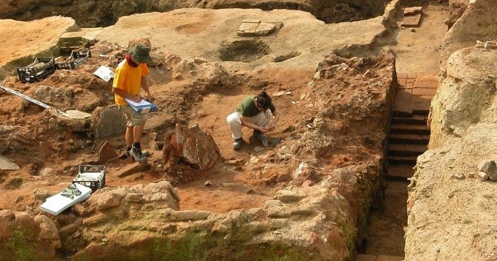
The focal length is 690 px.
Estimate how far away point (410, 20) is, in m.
12.266
